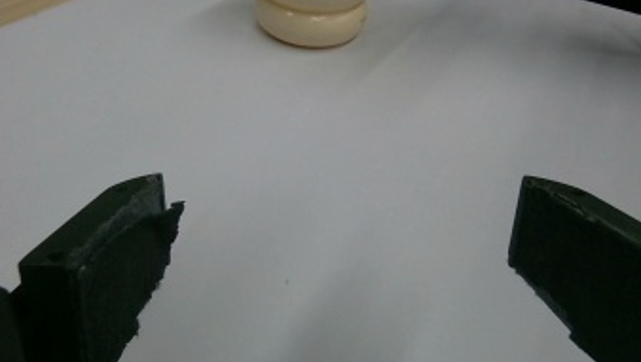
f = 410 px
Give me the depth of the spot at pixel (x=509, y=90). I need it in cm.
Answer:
roughly 35 cm
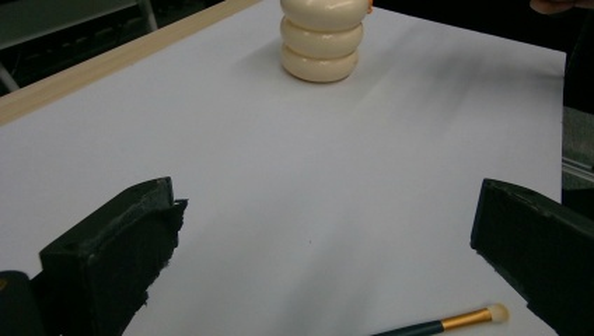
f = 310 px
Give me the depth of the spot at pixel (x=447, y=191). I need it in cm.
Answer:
roughly 28 cm
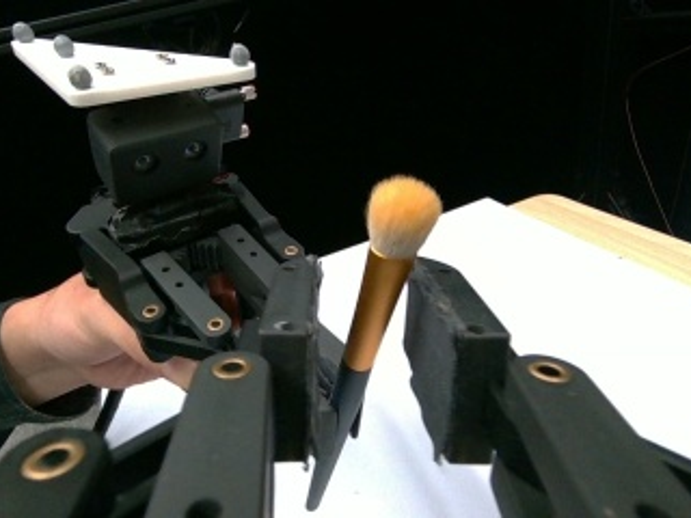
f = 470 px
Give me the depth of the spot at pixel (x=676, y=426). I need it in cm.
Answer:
roughly 30 cm
